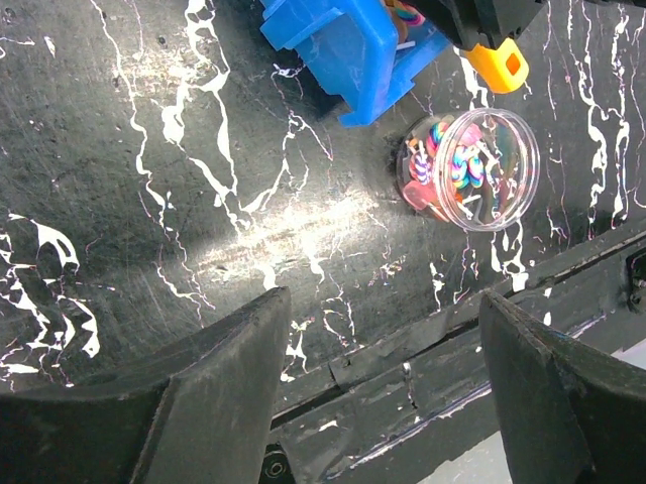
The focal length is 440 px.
Compute the distance between the fingertips and the jar. Give it in cm. Tell me briefly.
Around 18.6 cm, I'd say.
Compute the distance between the fingertips and the yellow-orange scoop. Give it in cm. Tell me briefly.
Around 16.6 cm, I'd say.
